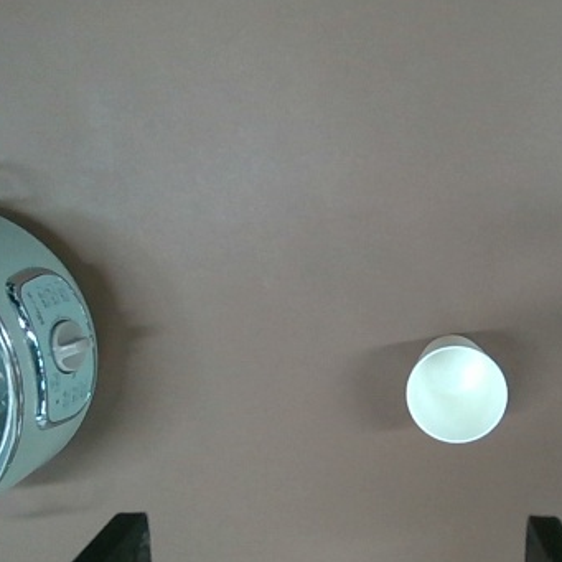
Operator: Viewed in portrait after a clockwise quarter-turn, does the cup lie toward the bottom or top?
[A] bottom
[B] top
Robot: A
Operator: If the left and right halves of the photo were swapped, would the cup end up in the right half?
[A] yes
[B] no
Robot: B
